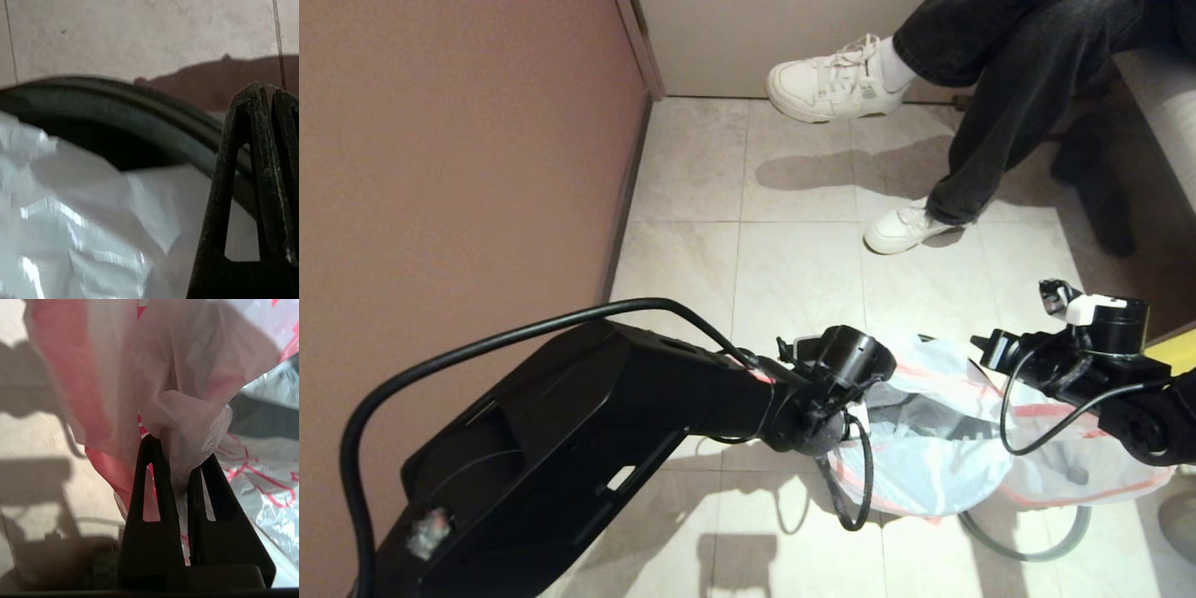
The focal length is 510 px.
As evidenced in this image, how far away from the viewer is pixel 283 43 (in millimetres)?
397

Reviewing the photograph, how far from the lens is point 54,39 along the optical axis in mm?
536

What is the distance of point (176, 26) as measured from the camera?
1.477ft

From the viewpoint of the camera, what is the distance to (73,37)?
20.50 inches

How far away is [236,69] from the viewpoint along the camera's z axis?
1.394ft

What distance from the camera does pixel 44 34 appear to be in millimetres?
542

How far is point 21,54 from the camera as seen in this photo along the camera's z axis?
0.568 meters

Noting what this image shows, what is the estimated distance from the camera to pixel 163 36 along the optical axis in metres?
0.461
